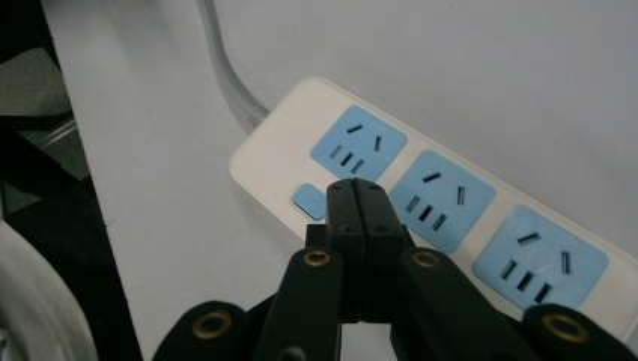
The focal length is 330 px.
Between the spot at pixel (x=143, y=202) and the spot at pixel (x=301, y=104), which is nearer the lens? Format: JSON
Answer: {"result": "spot at pixel (x=301, y=104)"}
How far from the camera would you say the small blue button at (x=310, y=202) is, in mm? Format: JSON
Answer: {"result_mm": 147}
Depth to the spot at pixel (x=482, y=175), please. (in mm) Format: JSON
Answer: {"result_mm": 134}
